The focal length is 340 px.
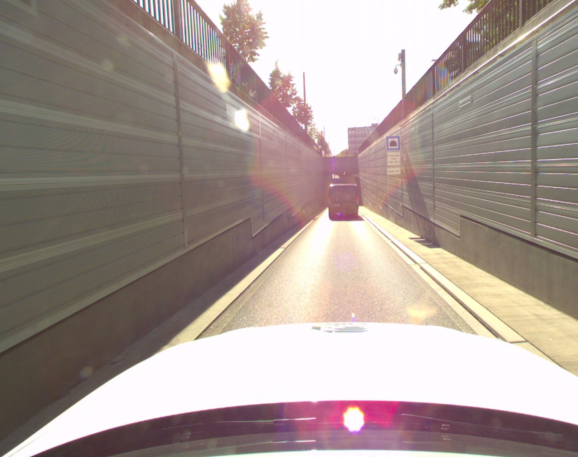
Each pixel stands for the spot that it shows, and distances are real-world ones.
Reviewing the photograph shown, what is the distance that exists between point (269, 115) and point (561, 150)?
8986 mm

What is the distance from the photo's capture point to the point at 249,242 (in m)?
8.35

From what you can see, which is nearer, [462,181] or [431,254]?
[462,181]

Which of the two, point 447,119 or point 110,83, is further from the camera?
point 447,119

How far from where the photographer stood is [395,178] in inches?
615

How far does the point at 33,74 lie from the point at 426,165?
9395 millimetres

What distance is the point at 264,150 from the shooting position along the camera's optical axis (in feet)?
33.6

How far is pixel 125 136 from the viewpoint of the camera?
369 cm

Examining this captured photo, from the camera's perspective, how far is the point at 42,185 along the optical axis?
9.15 ft

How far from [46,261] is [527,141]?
550 cm

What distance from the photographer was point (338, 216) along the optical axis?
24036 millimetres

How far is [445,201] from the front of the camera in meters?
8.18

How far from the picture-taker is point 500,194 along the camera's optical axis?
5199 millimetres

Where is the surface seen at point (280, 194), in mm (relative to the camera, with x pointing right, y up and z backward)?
(-223, 1283, -12807)

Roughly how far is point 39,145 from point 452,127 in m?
7.33

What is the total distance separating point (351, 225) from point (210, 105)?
37.2 ft

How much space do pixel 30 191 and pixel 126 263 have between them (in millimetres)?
1305

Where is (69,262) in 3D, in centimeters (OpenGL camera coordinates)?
(-170, -24, -303)

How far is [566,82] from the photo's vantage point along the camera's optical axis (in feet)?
11.2

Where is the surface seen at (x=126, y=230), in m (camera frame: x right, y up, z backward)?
(-1.62, 0.00, -3.80)

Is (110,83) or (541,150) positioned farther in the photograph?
(541,150)

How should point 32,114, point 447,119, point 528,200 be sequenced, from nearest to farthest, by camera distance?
point 32,114
point 528,200
point 447,119

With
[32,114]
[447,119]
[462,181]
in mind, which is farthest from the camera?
[447,119]
